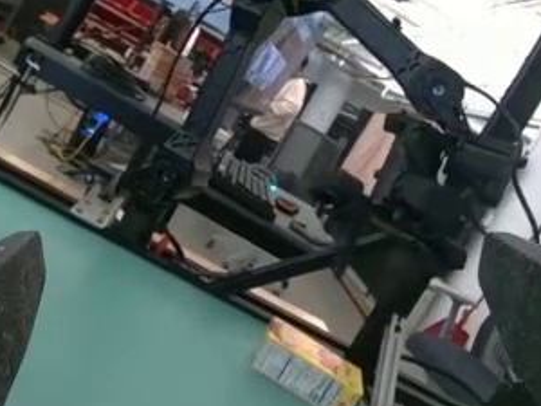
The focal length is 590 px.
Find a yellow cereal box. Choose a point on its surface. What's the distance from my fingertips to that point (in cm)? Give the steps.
Where the fingertips would meet: pixel (266, 258), depth ≈ 11.0 cm
Yellow cereal box: pixel (302, 365), depth ≈ 64.5 cm
Ahead = object depth - fingertip depth = 64.5 - 11.0 = 53.5 cm
Right of the fingertips ≈ 8.9 cm
Down from the fingertips ≈ 21.3 cm
Straight-line distance = √(ahead² + right² + down²) = √(53.5² + 8.9² + 21.3²) = 58.3 cm
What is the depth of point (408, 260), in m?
0.705
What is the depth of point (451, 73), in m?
0.660
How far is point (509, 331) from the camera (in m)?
0.097
